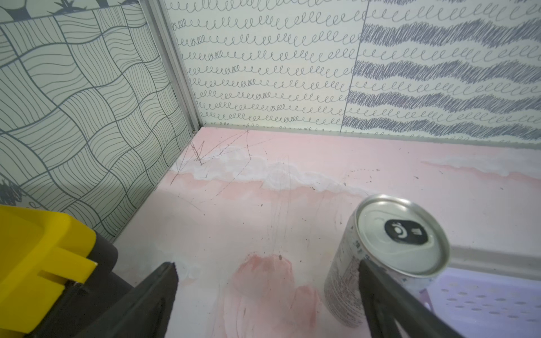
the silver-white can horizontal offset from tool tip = Right 8.1 centimetres
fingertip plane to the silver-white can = 2.8 centimetres
